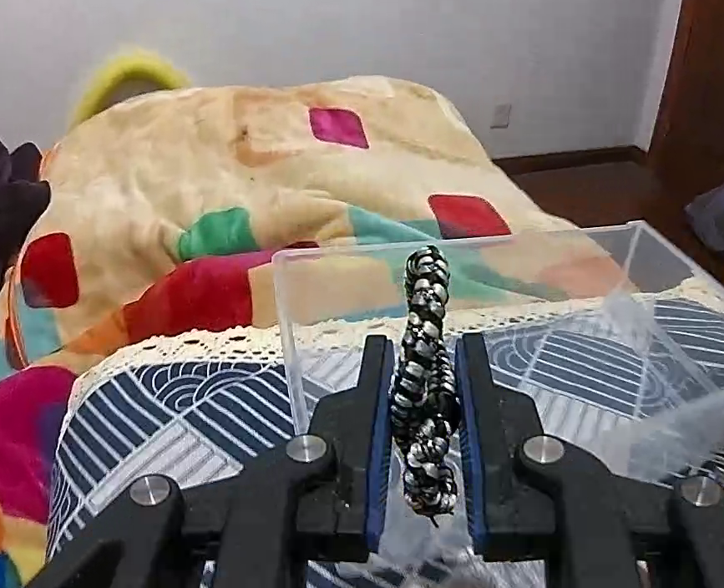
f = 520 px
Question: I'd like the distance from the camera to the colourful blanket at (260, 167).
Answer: That's 64.8cm.

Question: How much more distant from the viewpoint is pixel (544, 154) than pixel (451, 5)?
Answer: by 54.0cm

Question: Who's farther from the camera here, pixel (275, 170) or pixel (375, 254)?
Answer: Pixel (275, 170) lies farther out.

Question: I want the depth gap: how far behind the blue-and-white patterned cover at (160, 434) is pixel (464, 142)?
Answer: Pixel (464, 142) is 54.8cm farther back.

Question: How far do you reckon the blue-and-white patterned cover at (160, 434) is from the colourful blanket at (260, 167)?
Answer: About 45.7cm.

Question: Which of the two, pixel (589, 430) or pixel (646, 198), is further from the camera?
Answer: The farther one is pixel (646, 198).

